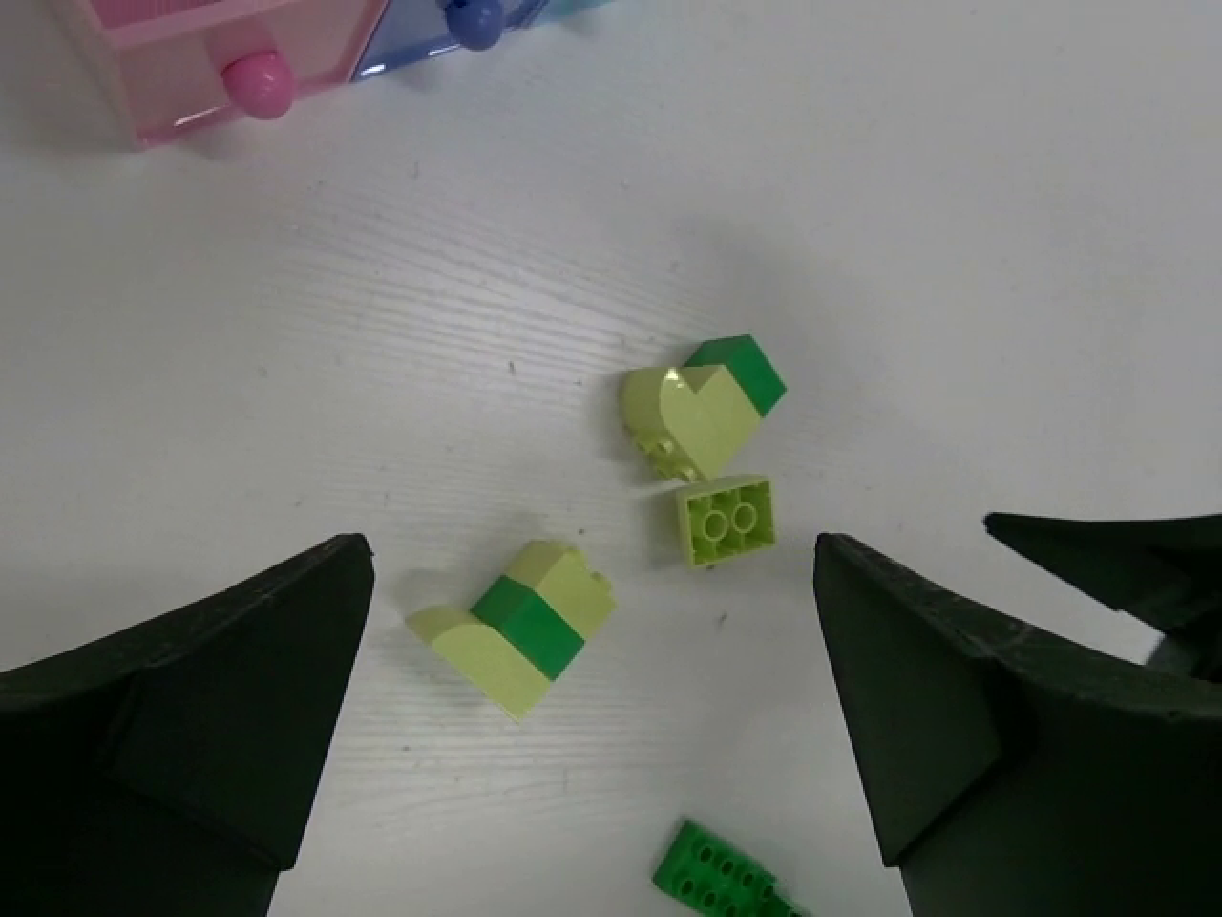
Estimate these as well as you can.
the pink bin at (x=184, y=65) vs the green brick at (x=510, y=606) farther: The green brick
